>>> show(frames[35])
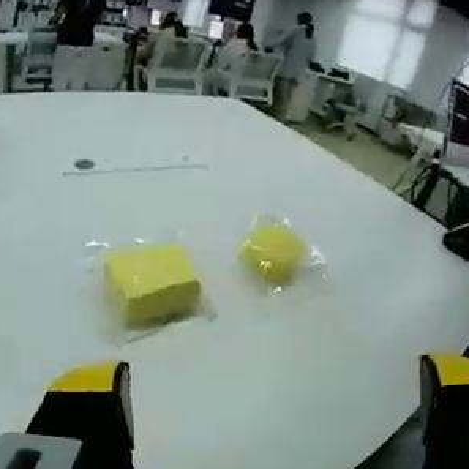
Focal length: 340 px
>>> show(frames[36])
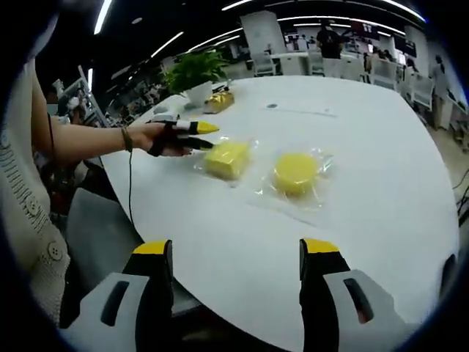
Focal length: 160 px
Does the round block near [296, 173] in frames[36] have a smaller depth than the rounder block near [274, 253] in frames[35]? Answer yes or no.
yes
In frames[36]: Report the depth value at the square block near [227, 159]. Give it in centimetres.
32.4
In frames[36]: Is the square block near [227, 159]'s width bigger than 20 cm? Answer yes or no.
no
